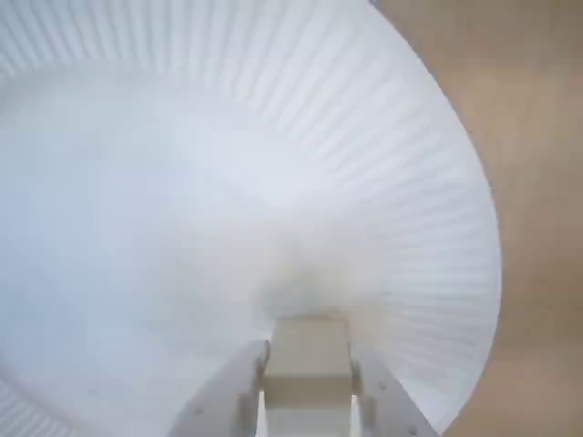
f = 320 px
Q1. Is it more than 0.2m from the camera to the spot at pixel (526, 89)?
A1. no

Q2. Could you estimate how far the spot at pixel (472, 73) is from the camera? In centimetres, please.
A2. The depth is 9cm.

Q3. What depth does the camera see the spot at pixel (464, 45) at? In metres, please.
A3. Estimated at 0.09m.

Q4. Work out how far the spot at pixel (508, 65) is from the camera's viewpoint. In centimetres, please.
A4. The depth is 9cm.

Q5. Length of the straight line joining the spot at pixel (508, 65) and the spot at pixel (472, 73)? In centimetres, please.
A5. Approximately 1cm.

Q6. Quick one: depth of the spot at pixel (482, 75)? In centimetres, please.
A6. 9cm, roughly.

